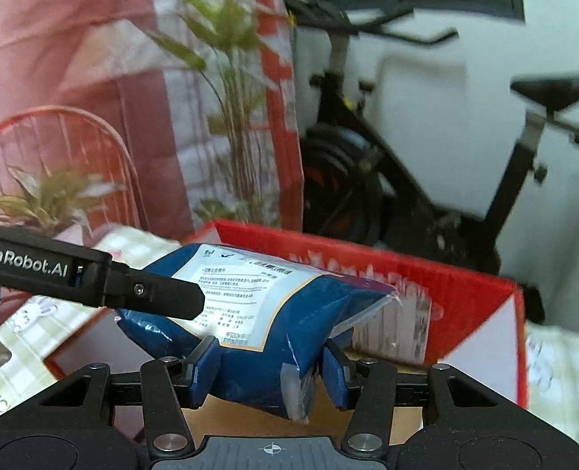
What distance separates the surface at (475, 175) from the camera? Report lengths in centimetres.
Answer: 99.8 cm
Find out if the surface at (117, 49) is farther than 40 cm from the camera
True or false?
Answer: True
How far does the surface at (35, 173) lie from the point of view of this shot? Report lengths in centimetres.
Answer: 46.8 cm
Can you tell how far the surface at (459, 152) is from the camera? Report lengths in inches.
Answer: 39.8 in
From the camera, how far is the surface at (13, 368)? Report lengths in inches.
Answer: 12.2 in
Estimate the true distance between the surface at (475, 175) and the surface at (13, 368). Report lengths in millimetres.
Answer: 1290 mm
